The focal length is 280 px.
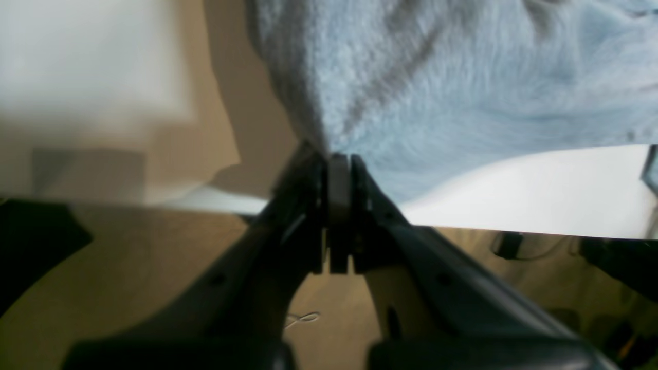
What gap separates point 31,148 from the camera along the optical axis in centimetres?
13.8

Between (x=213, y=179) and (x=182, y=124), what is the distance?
0.110 feet

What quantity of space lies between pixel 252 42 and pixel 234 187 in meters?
0.08

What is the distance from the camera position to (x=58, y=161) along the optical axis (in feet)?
0.47

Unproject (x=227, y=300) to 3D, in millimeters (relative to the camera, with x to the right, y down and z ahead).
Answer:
(-22, 23, 57)

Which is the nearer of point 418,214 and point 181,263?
point 418,214

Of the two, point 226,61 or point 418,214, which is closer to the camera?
point 226,61

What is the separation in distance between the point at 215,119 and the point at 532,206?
0.25 meters

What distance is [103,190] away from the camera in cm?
15.1

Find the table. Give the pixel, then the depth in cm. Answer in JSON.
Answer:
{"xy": [540, 190], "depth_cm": 22.6}

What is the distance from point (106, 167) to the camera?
0.484ft

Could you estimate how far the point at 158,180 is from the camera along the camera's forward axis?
15.5 centimetres

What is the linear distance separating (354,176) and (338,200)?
12 millimetres

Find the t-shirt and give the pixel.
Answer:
(462, 77)

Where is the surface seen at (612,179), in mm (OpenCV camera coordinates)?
(244, -7, 241)

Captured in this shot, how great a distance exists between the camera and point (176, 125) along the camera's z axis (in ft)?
0.48

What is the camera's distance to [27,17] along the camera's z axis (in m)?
0.12

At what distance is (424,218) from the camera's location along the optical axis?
8.25 inches
